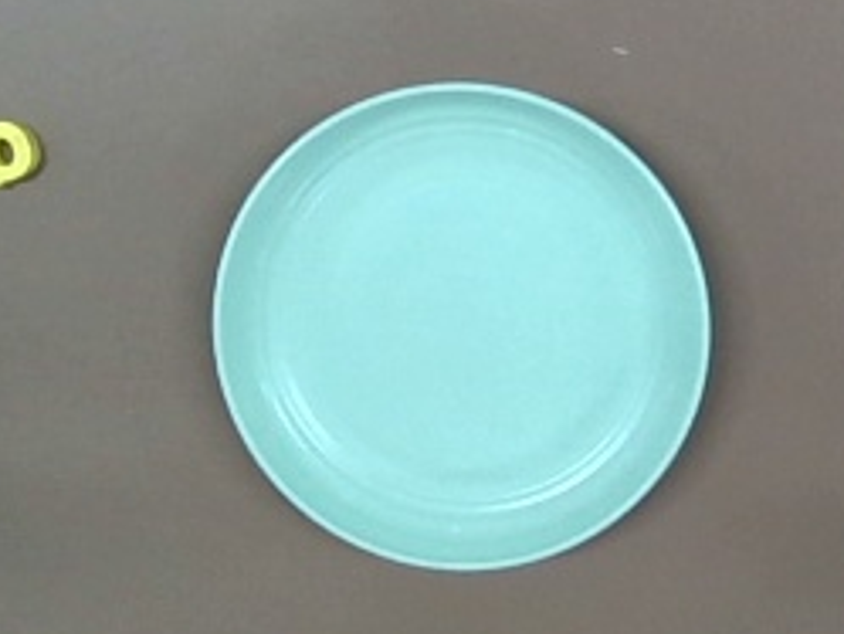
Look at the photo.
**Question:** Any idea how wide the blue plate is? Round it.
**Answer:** ~20 cm

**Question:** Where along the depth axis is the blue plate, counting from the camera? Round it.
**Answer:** ~54 cm

